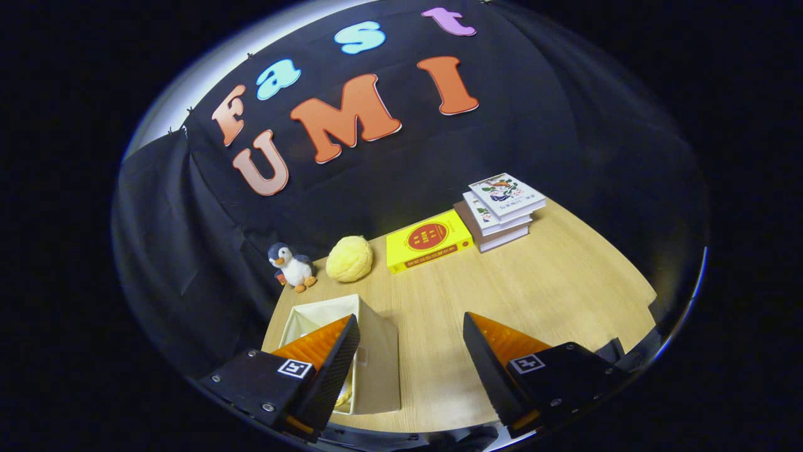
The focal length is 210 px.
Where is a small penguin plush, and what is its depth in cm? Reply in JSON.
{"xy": [292, 265], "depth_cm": 65.5}
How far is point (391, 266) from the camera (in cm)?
56.8
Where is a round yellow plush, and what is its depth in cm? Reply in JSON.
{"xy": [349, 258], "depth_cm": 58.6}
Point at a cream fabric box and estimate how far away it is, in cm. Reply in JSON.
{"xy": [376, 364], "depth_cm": 25.7}
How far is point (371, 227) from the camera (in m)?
0.863
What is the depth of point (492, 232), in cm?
51.6
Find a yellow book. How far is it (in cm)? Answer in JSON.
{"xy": [428, 240], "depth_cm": 59.5}
